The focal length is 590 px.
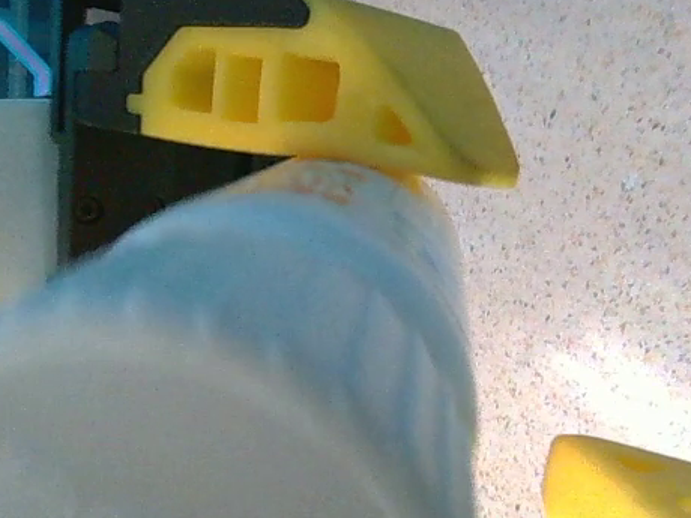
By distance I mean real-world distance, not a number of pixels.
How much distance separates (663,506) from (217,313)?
6.2 cm

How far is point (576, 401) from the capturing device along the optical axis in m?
0.36

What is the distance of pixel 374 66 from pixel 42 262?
89 millimetres

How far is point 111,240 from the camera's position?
0.13m

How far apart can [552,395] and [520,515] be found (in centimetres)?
8.8

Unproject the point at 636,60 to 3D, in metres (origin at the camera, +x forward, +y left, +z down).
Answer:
(0.320, -0.155, -0.106)

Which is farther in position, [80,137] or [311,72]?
[80,137]

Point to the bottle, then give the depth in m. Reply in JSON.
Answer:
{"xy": [214, 377], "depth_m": 0.033}

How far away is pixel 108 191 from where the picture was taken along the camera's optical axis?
0.12 meters

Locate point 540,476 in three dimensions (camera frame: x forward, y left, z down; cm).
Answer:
(38.3, -12.3, 13.8)

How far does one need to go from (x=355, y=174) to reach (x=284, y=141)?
19 mm

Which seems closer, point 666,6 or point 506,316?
point 666,6

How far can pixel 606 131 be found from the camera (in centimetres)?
33.6

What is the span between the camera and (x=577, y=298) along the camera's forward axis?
1.167ft

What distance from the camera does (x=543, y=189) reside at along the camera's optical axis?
370 mm

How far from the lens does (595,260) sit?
13.59 inches

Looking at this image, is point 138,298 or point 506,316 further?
point 506,316

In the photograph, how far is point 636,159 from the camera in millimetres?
323
